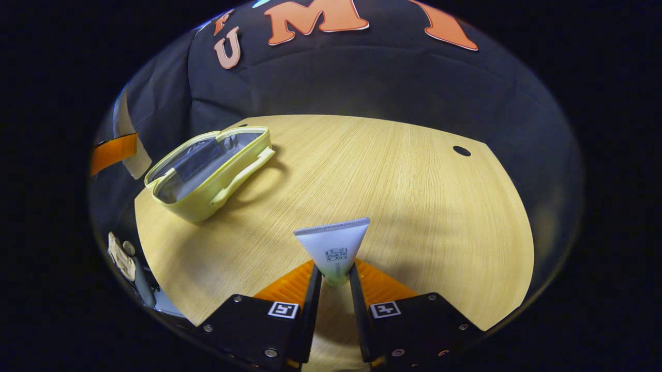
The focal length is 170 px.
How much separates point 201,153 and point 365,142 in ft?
1.397

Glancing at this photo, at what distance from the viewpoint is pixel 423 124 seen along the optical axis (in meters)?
0.444

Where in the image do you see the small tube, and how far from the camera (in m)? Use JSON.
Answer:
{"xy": [335, 248], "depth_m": 0.097}

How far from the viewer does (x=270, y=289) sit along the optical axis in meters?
0.084

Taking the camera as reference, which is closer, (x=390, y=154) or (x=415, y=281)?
(x=415, y=281)

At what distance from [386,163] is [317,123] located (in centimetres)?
31.3

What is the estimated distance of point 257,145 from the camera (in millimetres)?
279

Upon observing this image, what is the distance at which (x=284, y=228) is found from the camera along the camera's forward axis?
0.219 meters

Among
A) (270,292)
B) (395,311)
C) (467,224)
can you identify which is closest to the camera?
(395,311)

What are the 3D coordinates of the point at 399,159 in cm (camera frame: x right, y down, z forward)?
(13.6, -7.4, 32.1)

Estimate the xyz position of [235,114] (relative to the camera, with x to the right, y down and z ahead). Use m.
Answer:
(-0.525, -0.467, 0.686)

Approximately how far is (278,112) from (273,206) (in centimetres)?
57.1

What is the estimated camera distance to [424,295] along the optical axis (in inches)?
2.49

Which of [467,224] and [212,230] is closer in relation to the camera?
[467,224]

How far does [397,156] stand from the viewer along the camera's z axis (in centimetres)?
33.0

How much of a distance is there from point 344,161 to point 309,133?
0.195 m

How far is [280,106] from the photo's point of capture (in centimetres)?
58.4

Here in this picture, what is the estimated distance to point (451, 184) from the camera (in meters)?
0.254
